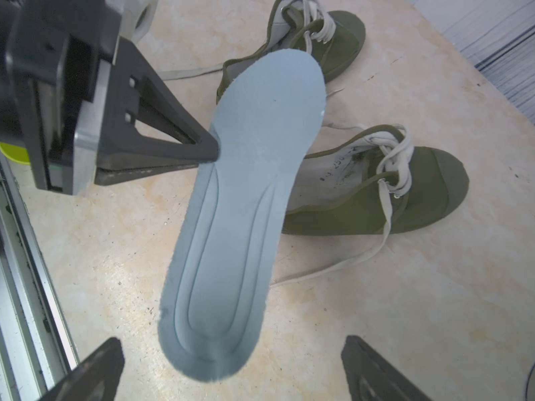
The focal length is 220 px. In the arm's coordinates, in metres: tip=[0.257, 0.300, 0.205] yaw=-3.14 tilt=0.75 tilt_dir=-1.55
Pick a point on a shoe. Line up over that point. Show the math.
Shoe: pixel (310, 29)
Spot straight below the gripper: (236, 325)
Gap right in the image ≈ 0.089 m
Gap up in the image ≈ 0.303 m
Image right, in the arm's axes = (cos(yaw), sin(yaw)) = (cos(-3.14), sin(-3.14)) = (-1.000, -0.002)
Image up, in the arm's axes = (-sin(yaw), cos(yaw)) = (0.002, -1.000)
Move = gap right * image right + gap up * image up = 0.089 * (-1.000, -0.002) + 0.303 * (0.002, -1.000) = (-0.088, -0.303) m
Target = tip + move = (0.257, 0.300) + (-0.088, -0.303) = (0.169, -0.003) m
Length of the move = sqrt((-0.088)^2 + (-0.303)^2) = 0.316 m
Lined up to begin with (within 0.02 m)? 0.316 >= 0.02, so no
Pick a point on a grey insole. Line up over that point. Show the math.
Grey insole: pixel (268, 116)
Spot straight below the gripper: (236, 325)
Gap right in the image ≈ 0.022 m
Gap up in the image ≈ 0.127 m
Image right, in the arm's axes = (cos(yaw), sin(yaw)) = (cos(-3.14), sin(-3.14)) = (-1.000, -0.002)
Image up, in the arm's axes = (-sin(yaw), cos(yaw)) = (0.002, -1.000)
Move = gap right * image right + gap up * image up = 0.022 * (-1.000, -0.002) + 0.127 * (0.002, -1.000) = (-0.022, -0.127) m
Target = tip + move = (0.257, 0.300) + (-0.022, -0.127) = (0.235, 0.173) m
Length of the move = sqrt((-0.022)^2 + (-0.127)^2) = 0.129 m
Lined up to begin with (within 0.02 m)? 0.129 >= 0.02, so no
